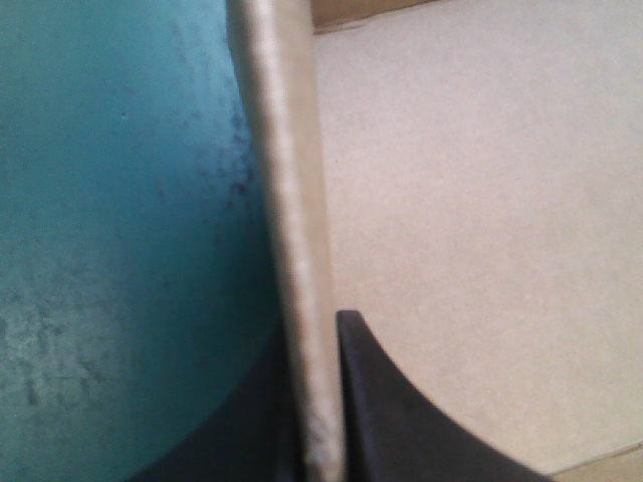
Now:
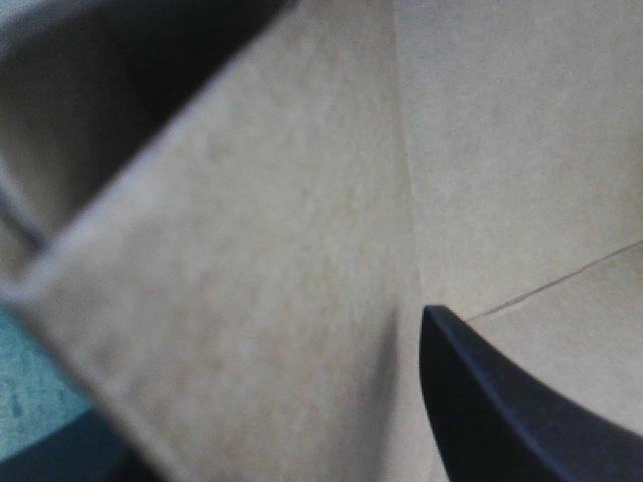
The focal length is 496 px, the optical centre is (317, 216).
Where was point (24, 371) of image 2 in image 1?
[40, 351]
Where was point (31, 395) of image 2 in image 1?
[49, 380]
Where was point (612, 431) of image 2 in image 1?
on the gripper
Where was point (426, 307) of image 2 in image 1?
on the gripper
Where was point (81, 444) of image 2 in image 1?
on the gripper
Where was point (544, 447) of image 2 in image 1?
on the gripper
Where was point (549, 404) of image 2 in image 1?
on the gripper
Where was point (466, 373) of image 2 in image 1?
on the gripper
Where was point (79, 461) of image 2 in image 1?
on the gripper
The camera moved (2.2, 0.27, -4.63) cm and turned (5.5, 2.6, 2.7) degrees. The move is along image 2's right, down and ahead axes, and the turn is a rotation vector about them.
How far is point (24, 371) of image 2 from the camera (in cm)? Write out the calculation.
Same point in image 1: (40, 351)
Lens distortion: small
With the camera's turn undone = (40, 351) rotated by (-5.5, -2.6, -2.7) degrees = (8, 423)
Parallax in y = 423 - 371 = 52 px
Pixels from centre = 423 - 216 = 207 px
Depth = (focal length × move down - pixels from centre × move ahead) / parallax = (496 × 0.27 - 207 × (-4.63)) / 52 = (133.92 - (-958.41)) / 52 = 1092.33 / 52 = 21.0 cm
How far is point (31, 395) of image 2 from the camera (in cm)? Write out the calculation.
Same point in image 1: (49, 380)
Lens distortion: small
With the camera's turn undone = (49, 380) rotated by (-5.5, -2.6, -2.7) degrees = (18, 454)
Parallax in y = 454 - 395 = 59 px
Pixels from centre = 454 - 216 = 238 px
Depth = (focal length × move down - pixels from centre × move ahead) / parallax = (496 × 0.27 - 238 × (-4.63)) / 59 = (133.92 - (-1101.94)) / 59 = 1235.86 / 59 = 20.9 cm
